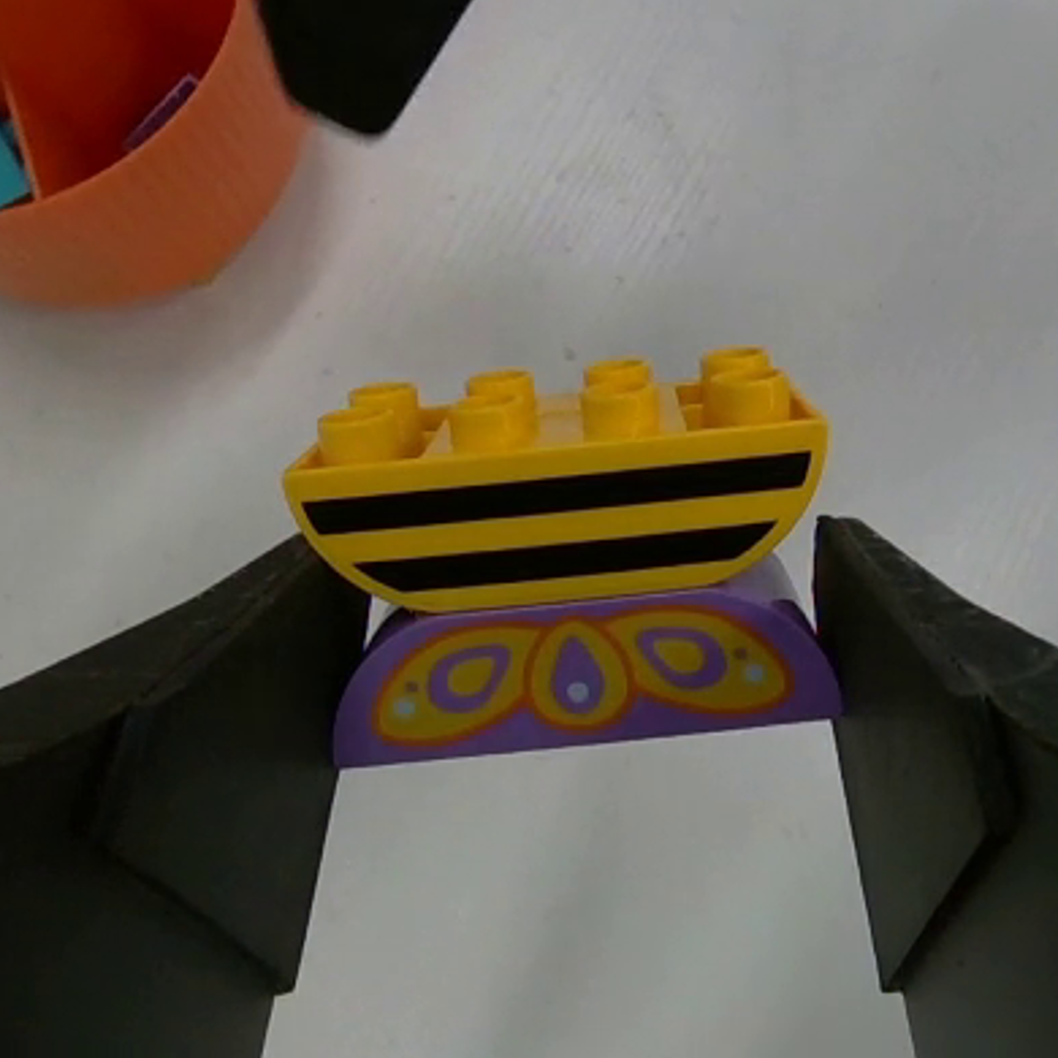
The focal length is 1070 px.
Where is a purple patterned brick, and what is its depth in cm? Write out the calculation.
Position in the image: (725, 655)
Edges: (349, 691), (812, 637)
Span in the image = sqrt((812 - 349)^2 + (691 - 637)^2) = 466 px
True span: about 5.8 cm
Distance from the camera = focal length * true span / span in the image = 1070 * 5.8 / 466 = 13.3 cm
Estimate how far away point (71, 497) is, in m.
0.35
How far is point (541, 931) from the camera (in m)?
0.32
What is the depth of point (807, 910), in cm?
32.5
